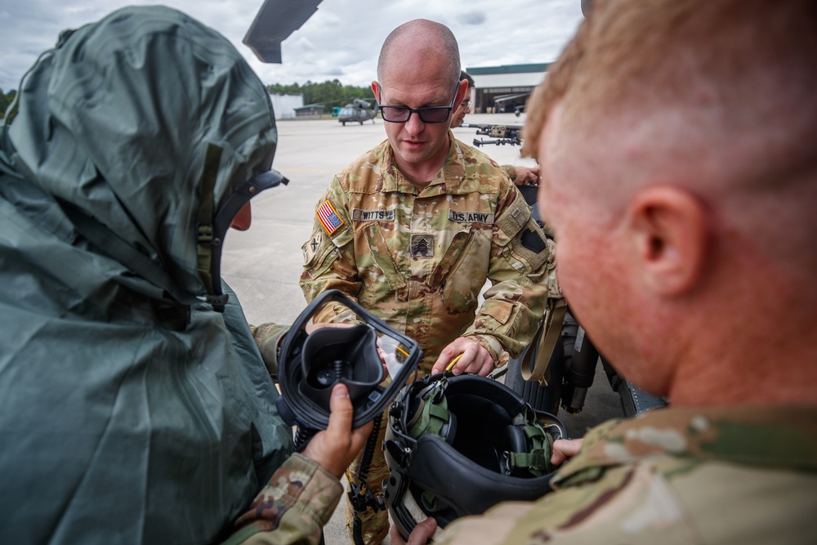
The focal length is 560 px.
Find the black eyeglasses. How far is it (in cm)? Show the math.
Location: (420, 112)
Edge pixels: (381, 114), (453, 108)
Span in the image = √((453 - 381)² + (114 - 108)²) = 72 px
True span ≈ 12.7 cm
Depth = focal length × true span / span in the image = 560 × 12.7 / 72 = 98.8 cm
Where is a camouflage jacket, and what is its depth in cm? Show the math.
Location: (433, 252)
Edge pixels: (315, 212), (558, 293)
Span in the image = √((558 - 315)² + (293 - 212)²) = 256 px
True span ≈ 48.2 cm
Depth = focal length × true span / span in the image = 560 × 48.2 / 256 = 105.4 cm
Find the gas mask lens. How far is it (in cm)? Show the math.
Location: (341, 362)
Edge pixels: (281, 385), (410, 339)
Span in the image = √((410 - 281)² + (385 - 339)²) = 137 px
True span ≈ 17.9 cm
Depth = focal length × true span / span in the image = 560 × 17.9 / 137 = 73.2 cm
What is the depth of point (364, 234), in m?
1.04
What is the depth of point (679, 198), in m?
0.37
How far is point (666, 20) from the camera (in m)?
0.39
